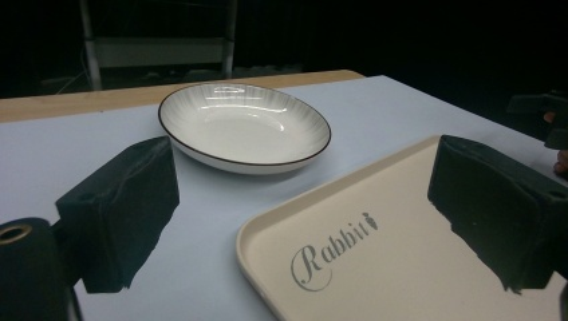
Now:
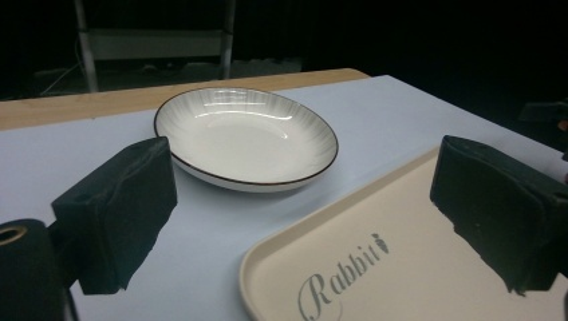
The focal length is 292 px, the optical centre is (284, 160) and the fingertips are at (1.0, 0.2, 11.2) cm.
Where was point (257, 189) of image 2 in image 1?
[254, 169]
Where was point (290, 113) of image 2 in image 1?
[286, 106]
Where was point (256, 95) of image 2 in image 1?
[254, 91]
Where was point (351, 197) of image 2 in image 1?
[343, 180]
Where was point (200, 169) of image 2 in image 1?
[201, 152]
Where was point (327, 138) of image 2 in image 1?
[321, 128]
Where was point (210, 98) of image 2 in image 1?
[211, 93]
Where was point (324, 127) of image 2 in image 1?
[319, 118]
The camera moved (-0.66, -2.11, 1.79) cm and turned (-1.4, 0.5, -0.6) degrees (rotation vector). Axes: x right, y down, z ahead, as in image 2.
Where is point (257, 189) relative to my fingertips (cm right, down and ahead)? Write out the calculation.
Same point in image 1: (254, 169)
Lens distortion: small
Without the rotation = (254, 169) rotated by (1.4, -0.5, 0.6) degrees = (251, 162)
Shift in y = 162 - 189 = -27 px
Pixels from centre = 162 - 160 = 2 px
Depth = (focal length * move down - pixels from centre * move ahead) / shift = (292 * (-2.11) - 2 * 1.79) / (-27) = (-616.12 - 3.58) / (-27) = -619.7 / (-27) = 23.0 cm
Right of the camera = (x - centre x) * depth / focal length = (257 - 284) * 23.0 / 292 = -2.1 cm
Down from the camera = (y - centre y) * depth / focal length = (189 - 160) * 23.0 / 292 = 2.3 cm
Offset = (right, down, depth) - fingertips = (-2.1, 2.3, 23.0) - (1.0, 0.2, 11.2) = (-3.1, 2.1, 11.8) cm
Would closing now pinch that exact spot? no
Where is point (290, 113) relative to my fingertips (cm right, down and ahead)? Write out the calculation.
Same point in image 1: (286, 106)
Lens distortion: small
Without the rotation = (286, 106) rotated by (1.4, -0.5, 0.6) degrees = (284, 99)
Shift in y = 99 - 113 = -14 px
Pixels from centre = 99 - 160 = -61 px
Depth = (focal length * move down - pixels from centre * move ahead) / shift = (292 * (-2.11) - (-61) * 1.79) / (-14) = (-616.12 - (-109.19)) / (-14) = -506.93 / (-14) = 36.2 cm
Right of the camera = (x - centre x) * depth / focal length = (290 - 284) * 36.2 / 292 = 0.7 cm
Down from the camera = (y - centre y) * depth / focal length = (113 - 160) * 36.2 / 292 = -5.8 cm
Offset = (right, down, depth) - fingertips = (0.7, -5.8, 36.2) - (1.0, 0.2, 11.2) = (-0.3, -6.0, 25.0) cm
Would closing now pinch that exact spot? no
